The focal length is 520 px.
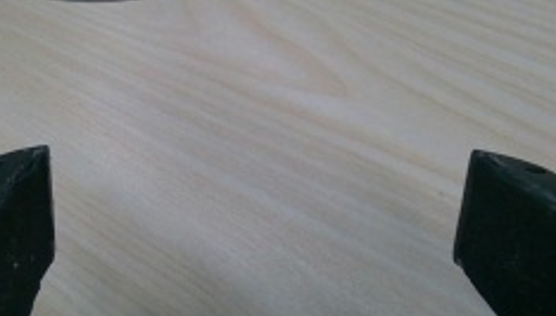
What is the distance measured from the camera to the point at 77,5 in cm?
18.4

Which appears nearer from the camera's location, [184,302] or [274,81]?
[184,302]

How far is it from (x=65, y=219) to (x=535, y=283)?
0.362 feet

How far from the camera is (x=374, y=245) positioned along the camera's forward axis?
142 mm

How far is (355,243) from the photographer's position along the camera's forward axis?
142 millimetres

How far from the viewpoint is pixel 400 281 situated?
0.449 ft

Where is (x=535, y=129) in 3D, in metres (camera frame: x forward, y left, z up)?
(0.169, -0.077, 0.009)

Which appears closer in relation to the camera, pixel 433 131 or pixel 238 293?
pixel 238 293

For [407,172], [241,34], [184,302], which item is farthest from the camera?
[241,34]

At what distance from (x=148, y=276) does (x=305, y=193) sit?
0.049 m

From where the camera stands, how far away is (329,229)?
0.469ft

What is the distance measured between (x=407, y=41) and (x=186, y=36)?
77 millimetres

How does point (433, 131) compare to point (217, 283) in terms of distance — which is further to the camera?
point (433, 131)

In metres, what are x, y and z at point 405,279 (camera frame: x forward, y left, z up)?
(0.138, -0.031, -0.030)

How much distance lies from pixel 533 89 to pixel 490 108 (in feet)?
0.058

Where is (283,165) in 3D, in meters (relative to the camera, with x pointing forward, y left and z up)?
(0.153, -0.001, -0.002)

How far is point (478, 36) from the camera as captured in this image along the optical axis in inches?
7.48

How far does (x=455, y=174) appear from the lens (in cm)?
15.7

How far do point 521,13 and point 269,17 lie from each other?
0.092 m

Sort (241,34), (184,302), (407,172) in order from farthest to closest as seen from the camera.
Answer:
(241,34) > (407,172) > (184,302)

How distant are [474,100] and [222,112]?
8.0 centimetres

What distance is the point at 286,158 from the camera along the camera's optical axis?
0.155m

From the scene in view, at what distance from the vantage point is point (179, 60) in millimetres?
173
